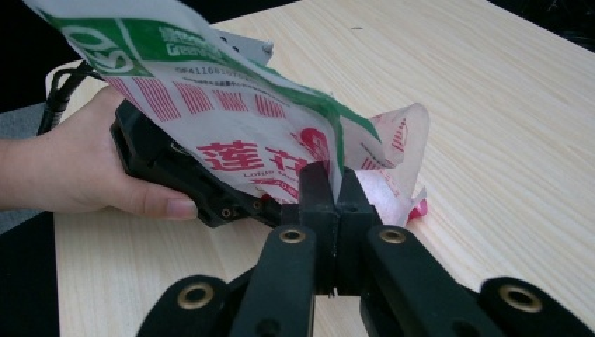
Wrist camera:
The spot at 380,101 or the spot at 55,268, which one's closer?
the spot at 55,268
Find the distance between the spot at 65,183 and the camera. (Unit: cm)
approximately 17.4cm
Checking: how far is the spot at 439,188 from my camera right now in cm?
approximately 25.5cm
How far are the spot at 439,188 and the spot at 55,268 from each other in cm?
approximately 31.8cm
In terms of distance from the camera, does the spot at 192,164 exceed the spot at 588,221?
no
What depth would a depth sensor at the camera report for the spot at 51,184 in cm?
approximately 17.6cm
Calculate the distance from the spot at 51,184 to the spot at 380,101. (Unit: cm)
approximately 28.6cm
Find the real distance, not the image one, between the spot at 192,164 and the spot at 588,221. (Unit: cm)
approximately 29.7cm
